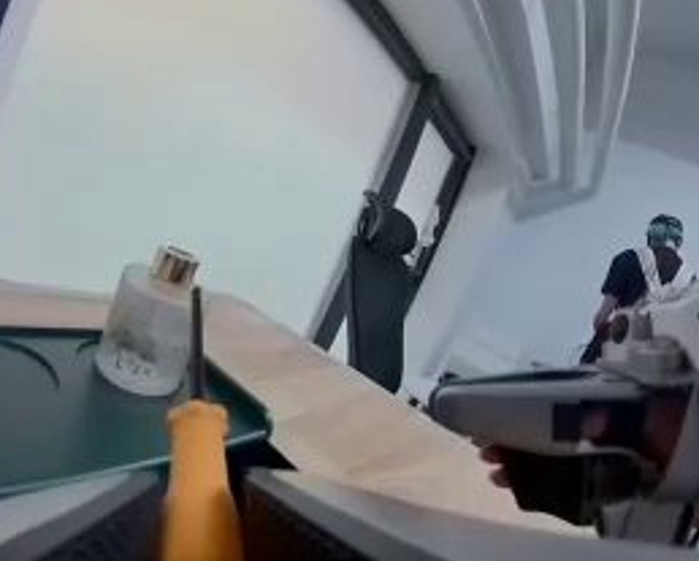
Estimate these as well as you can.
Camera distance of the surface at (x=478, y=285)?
119.8 inches.

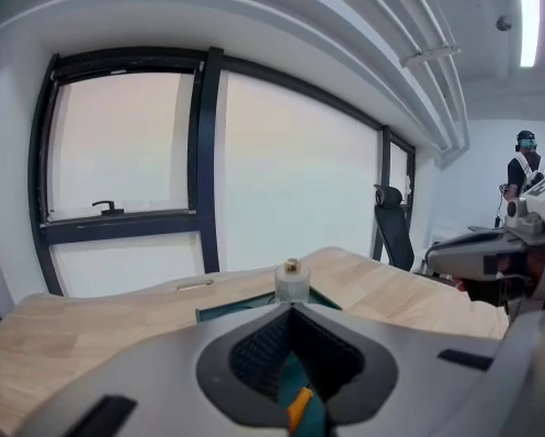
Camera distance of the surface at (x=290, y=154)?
39.7 inches.

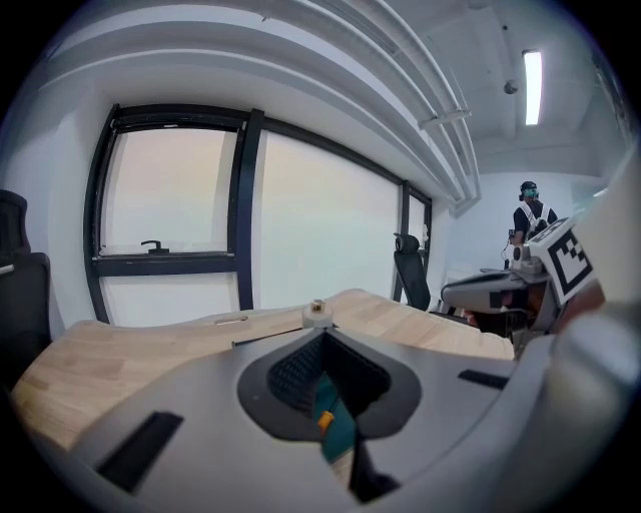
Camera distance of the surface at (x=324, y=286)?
45.5 inches.

